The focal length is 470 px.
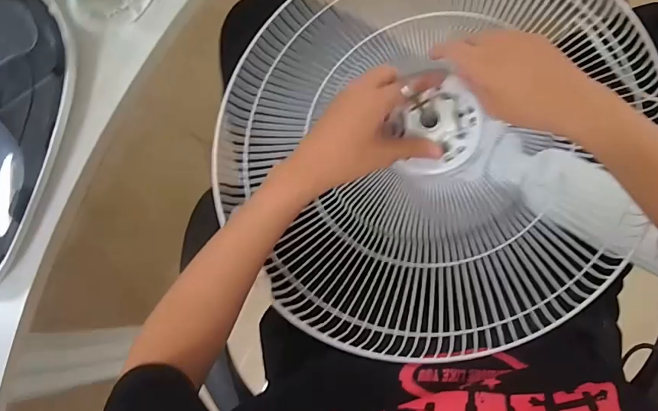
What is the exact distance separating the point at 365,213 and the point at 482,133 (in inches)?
5.34

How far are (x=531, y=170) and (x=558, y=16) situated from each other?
170mm

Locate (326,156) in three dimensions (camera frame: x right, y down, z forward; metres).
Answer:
(-0.002, -0.041, 0.391)

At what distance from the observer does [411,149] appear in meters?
0.421

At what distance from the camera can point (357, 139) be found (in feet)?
1.291

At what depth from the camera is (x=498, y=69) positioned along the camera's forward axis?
34.6 cm

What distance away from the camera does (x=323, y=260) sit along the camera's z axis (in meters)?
0.445

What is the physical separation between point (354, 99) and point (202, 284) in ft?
0.668

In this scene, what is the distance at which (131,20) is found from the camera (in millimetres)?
440

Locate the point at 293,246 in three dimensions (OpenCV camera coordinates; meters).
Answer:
(-0.035, 0.040, 0.459)

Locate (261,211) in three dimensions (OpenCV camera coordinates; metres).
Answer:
(-0.054, 0.005, 0.373)

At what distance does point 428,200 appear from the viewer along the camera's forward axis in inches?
16.69

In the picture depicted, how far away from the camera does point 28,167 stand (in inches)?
16.13

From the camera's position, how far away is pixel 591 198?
1.170ft

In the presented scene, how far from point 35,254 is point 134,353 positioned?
0.179m

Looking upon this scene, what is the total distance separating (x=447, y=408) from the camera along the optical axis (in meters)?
0.288
